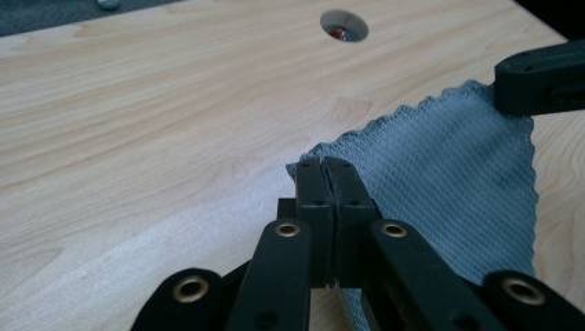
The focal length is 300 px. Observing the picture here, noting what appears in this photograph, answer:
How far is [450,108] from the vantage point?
12.2 cm

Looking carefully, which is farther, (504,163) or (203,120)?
(203,120)

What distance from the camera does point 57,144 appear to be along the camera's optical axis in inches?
7.36

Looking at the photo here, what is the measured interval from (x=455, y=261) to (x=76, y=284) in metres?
0.18

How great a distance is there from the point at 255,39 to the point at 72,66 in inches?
5.63

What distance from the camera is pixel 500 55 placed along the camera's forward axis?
1.041 ft

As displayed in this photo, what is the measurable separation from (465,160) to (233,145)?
0.14 m

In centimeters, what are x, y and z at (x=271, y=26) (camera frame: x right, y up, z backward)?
(-2.0, 12.9, -27.7)

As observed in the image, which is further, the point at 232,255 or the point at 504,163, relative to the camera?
the point at 232,255

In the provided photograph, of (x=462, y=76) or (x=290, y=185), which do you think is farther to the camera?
(x=462, y=76)

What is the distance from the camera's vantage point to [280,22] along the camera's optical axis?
0.28m

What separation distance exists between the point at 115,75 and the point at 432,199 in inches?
8.98

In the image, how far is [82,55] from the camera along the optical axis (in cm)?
22.4

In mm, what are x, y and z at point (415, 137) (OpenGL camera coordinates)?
(46, 11, -113)

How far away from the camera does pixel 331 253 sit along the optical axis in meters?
0.08

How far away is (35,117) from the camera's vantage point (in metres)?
0.19

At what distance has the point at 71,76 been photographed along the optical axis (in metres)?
0.21

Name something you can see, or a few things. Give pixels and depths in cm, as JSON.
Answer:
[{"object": "cloth", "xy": [442, 179], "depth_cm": 11.6}]
